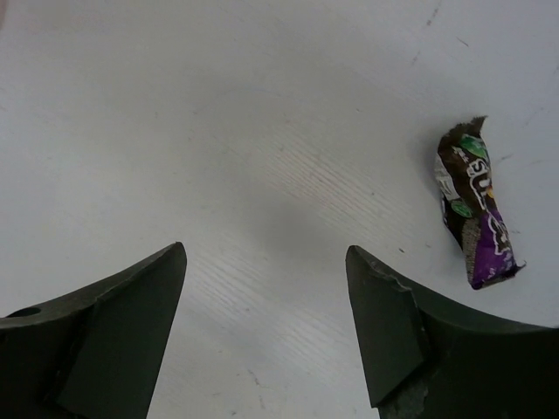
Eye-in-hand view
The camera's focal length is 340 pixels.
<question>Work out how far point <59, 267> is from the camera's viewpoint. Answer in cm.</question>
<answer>29.1 cm</answer>
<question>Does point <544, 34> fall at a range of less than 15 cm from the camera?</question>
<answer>No</answer>
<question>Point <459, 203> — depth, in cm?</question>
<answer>25.0 cm</answer>
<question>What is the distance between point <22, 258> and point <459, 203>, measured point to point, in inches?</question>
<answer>14.2 in</answer>
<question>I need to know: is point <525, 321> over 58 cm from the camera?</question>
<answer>No</answer>
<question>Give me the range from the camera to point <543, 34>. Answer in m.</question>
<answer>0.265 m</answer>
